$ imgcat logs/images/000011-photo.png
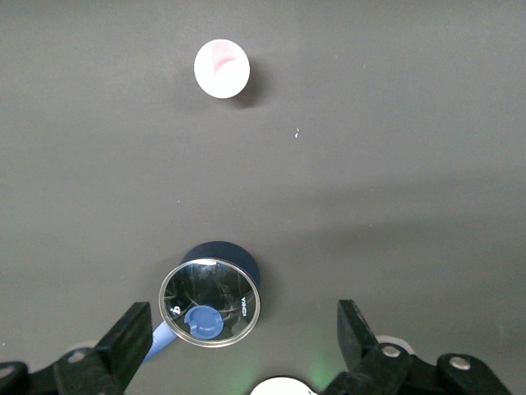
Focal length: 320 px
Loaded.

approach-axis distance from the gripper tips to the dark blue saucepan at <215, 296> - 35.6 centimetres
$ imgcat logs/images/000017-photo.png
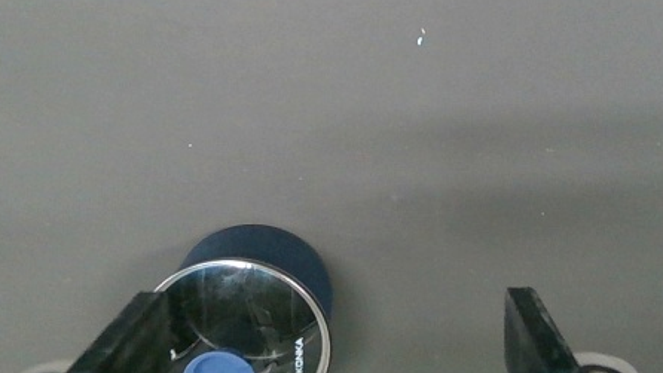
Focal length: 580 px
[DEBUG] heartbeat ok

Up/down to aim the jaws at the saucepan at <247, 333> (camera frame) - Down
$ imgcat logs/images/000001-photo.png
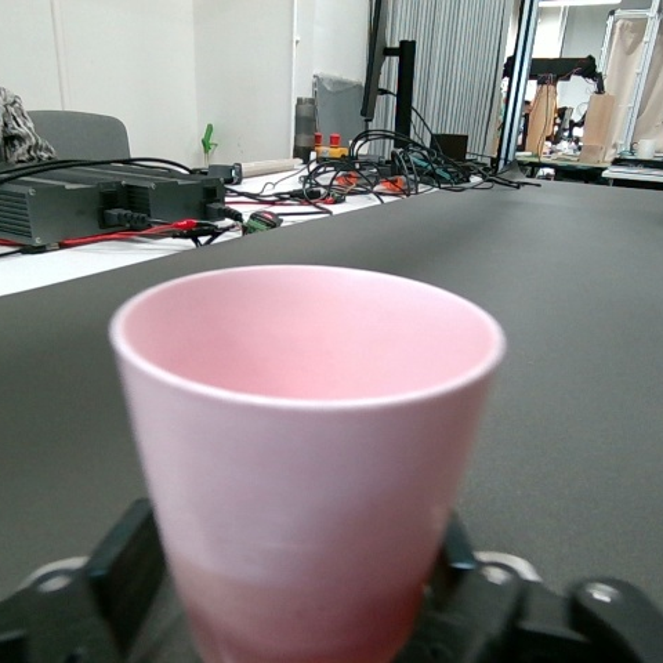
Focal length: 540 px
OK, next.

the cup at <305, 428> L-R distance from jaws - Right: 0.7 centimetres
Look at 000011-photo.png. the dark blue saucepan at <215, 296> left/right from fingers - Left: 7.3 centimetres
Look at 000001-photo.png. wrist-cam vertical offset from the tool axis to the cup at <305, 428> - Up: 5.3 centimetres
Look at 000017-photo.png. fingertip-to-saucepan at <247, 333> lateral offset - Left: 10.2 centimetres
